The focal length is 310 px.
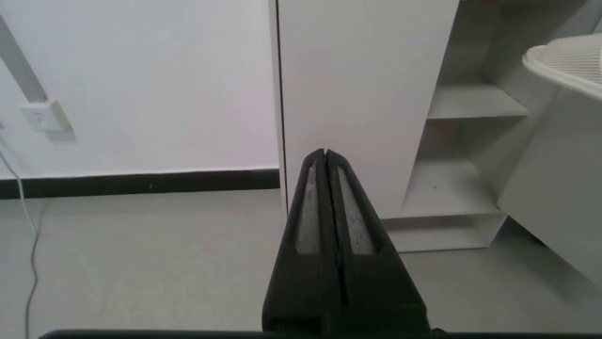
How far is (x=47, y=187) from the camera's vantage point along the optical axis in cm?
60.4

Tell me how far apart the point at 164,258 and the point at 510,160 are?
0.585m

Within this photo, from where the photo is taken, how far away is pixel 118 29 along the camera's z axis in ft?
1.502

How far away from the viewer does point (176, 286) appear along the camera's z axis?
49.1 cm

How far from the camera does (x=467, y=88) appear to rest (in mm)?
472

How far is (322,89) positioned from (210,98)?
0.267 m

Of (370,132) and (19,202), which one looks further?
(19,202)

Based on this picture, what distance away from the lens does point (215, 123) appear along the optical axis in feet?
1.822

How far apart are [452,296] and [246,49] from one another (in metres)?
0.519

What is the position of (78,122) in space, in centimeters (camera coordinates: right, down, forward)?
(-39.0, -9.0, 53.8)

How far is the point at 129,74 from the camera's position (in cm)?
49.6

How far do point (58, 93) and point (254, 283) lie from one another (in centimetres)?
45.6

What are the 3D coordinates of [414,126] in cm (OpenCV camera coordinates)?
(14.2, -5.7, 37.1)

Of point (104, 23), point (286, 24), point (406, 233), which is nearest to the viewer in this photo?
point (286, 24)

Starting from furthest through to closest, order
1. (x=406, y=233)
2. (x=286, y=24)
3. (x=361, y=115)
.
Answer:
1. (x=406, y=233)
2. (x=361, y=115)
3. (x=286, y=24)

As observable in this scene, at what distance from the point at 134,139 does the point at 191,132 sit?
0.107 metres

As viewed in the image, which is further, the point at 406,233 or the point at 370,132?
the point at 406,233

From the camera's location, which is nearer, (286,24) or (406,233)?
(286,24)

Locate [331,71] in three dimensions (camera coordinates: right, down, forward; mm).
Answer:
(35, -108, 321)

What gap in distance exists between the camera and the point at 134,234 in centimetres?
56.3

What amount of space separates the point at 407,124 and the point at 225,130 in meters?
0.333

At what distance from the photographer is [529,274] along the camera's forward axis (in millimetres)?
519

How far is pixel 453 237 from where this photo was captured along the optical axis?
55.9cm
